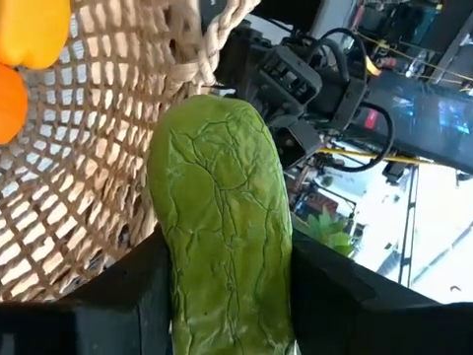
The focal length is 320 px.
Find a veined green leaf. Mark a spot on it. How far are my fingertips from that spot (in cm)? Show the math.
Where the fingertips would meet: at (229, 234), depth: about 10.9 cm
Veined green leaf: at (225, 213), depth: about 8.7 cm
Ahead = object depth - fingertip depth = 8.7 - 10.9 = -2.2 cm
Right of the fingertips: about -0.3 cm
Down from the fingertips: about -0.9 cm
Straight-line distance = sqrt(ahead^2 + right^2 + down^2) = sqrt((-2.2)^2 + (-0.3)^2 + (-0.9)^2) = 2.4 cm
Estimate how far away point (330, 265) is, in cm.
7.3
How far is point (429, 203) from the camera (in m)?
4.34
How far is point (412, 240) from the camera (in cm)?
430.4
